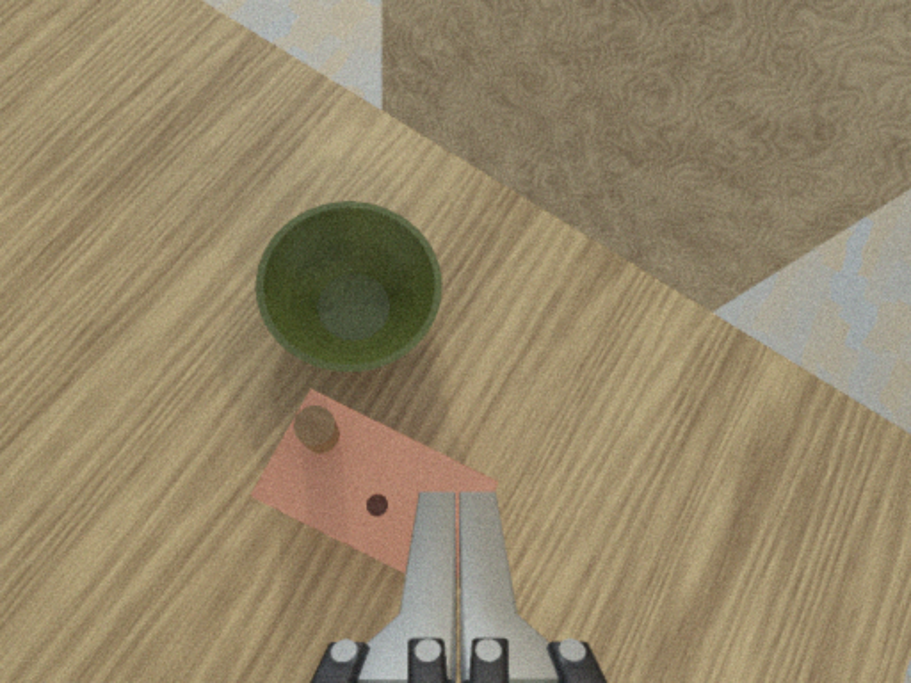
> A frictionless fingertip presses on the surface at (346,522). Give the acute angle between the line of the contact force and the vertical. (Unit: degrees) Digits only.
0
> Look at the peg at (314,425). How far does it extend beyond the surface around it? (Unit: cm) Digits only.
2
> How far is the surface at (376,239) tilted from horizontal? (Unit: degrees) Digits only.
56
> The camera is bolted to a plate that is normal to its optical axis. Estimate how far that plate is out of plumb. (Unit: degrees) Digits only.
72
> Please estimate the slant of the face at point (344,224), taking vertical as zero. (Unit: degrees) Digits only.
31
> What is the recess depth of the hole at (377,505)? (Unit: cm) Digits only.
1
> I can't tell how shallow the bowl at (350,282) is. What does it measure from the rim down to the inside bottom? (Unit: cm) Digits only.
3
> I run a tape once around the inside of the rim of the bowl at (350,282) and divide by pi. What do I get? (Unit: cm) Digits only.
8
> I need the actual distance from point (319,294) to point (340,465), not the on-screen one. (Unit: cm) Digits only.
11
